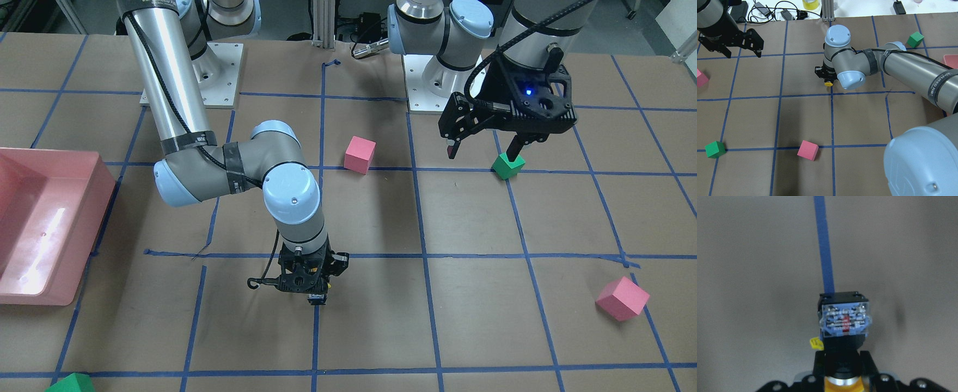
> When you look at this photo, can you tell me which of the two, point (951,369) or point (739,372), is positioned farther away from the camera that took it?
Point (739,372)
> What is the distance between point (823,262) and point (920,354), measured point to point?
About 0.120 metres
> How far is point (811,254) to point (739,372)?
About 0.139 metres
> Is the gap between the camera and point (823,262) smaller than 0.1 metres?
Nope
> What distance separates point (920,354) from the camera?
About 0.169 metres
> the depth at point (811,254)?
About 0.173 metres
